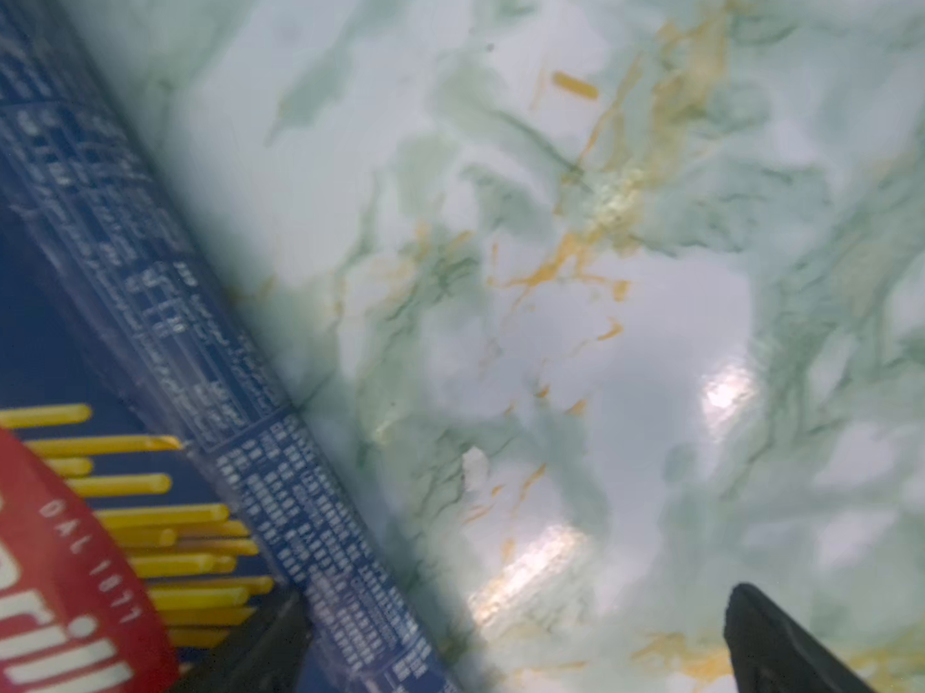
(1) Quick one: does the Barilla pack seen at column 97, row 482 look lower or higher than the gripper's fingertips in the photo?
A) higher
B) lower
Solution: A)
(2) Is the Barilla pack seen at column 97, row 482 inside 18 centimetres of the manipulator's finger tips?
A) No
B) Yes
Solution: B)
